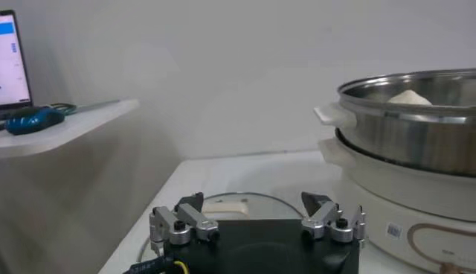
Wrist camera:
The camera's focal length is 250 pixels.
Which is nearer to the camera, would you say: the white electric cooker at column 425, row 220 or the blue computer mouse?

That's the white electric cooker.

